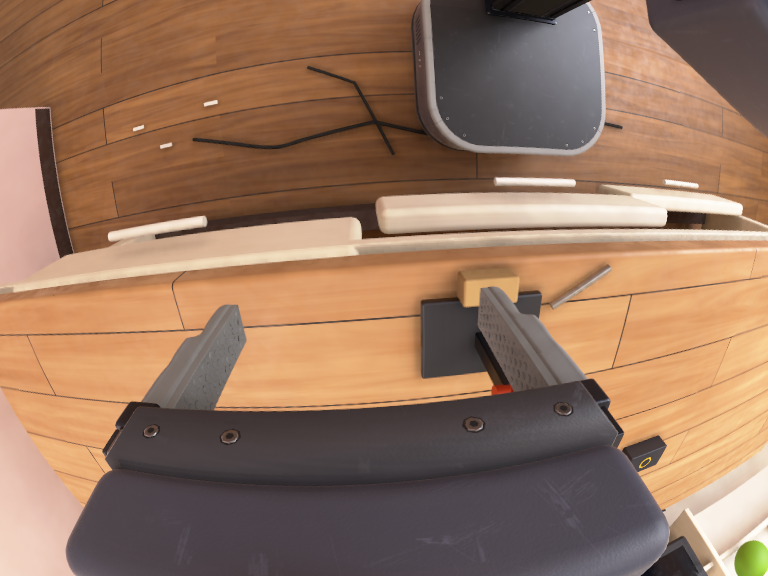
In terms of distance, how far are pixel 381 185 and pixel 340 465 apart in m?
1.028

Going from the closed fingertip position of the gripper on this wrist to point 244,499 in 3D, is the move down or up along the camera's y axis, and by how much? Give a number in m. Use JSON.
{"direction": "down", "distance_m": 0.024}

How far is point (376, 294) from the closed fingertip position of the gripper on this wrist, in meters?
0.217

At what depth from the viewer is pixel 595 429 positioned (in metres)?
0.062

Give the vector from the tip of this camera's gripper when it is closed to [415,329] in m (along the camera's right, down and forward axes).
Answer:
(0.046, 0.034, 0.236)

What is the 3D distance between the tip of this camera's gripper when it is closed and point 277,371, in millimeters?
288

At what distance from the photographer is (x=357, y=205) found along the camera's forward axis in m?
1.029

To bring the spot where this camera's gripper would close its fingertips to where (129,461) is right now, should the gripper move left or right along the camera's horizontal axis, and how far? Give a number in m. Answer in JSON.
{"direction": "left", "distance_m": 0.042}

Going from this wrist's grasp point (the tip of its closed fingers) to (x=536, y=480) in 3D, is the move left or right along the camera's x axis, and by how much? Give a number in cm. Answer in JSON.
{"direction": "right", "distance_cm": 3.8}

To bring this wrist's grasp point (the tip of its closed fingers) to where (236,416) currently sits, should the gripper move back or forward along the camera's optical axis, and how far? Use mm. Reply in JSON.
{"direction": "back", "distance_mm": 91}

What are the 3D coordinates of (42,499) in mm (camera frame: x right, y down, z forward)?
(-1115, 690, 651)

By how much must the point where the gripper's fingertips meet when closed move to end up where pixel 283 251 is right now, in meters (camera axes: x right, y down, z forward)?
(-0.105, -0.055, 0.244)

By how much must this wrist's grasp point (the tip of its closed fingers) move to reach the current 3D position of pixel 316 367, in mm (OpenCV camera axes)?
(-68, 81, 249)

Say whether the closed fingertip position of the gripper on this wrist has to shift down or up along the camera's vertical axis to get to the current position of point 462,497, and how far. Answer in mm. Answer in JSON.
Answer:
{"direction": "down", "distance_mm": 22}

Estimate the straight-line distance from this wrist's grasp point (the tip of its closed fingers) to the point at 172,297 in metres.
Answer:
0.307

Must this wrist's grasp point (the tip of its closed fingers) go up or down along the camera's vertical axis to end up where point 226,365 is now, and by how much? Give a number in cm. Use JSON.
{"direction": "down", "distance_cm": 1.9}

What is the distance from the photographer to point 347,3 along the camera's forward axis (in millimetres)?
807

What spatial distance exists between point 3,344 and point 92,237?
80.2 cm

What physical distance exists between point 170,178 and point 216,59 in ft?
1.300

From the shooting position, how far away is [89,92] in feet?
2.660
